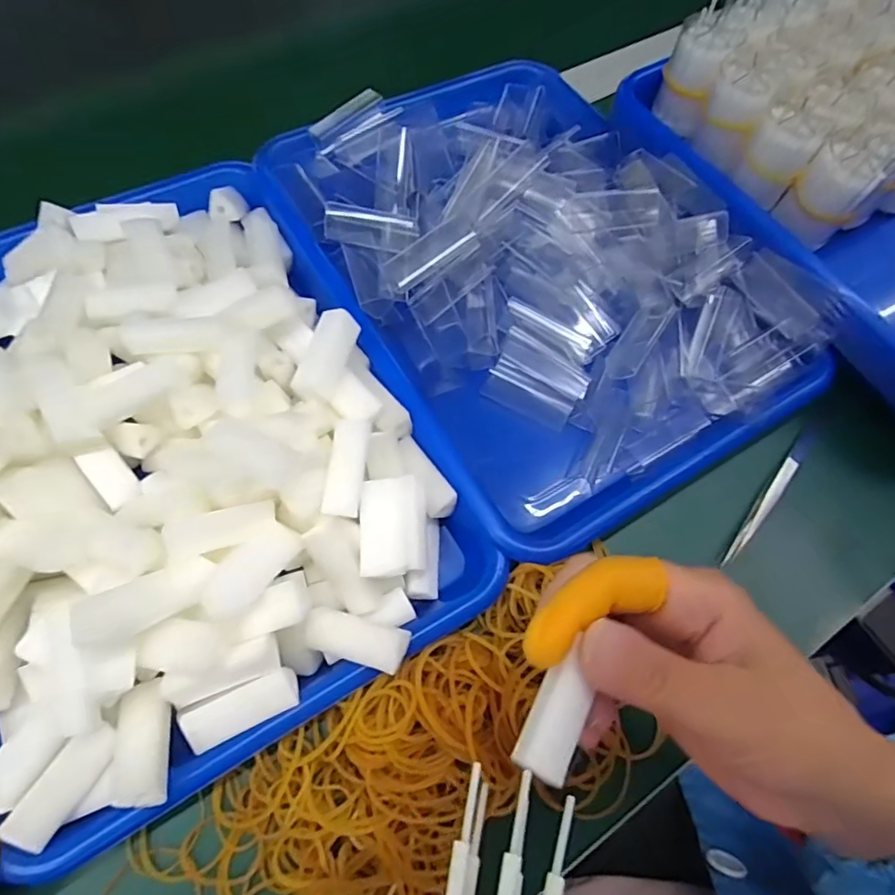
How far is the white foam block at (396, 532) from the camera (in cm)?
26.5
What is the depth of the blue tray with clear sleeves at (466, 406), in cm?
35.8
